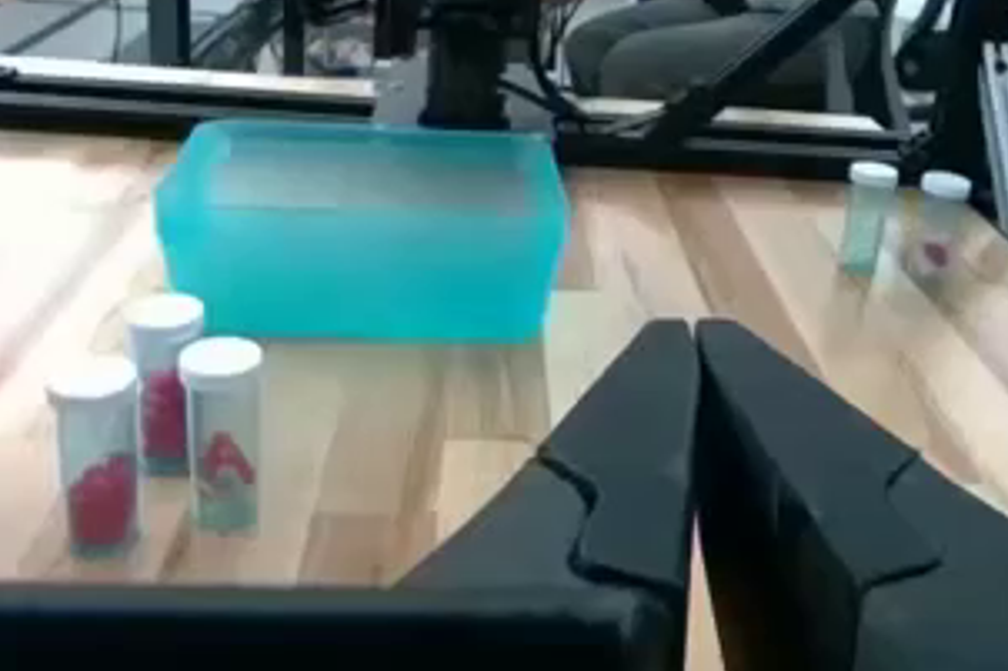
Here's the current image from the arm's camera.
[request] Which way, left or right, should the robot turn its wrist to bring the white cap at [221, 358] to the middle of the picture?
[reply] left
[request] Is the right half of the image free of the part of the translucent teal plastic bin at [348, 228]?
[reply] yes
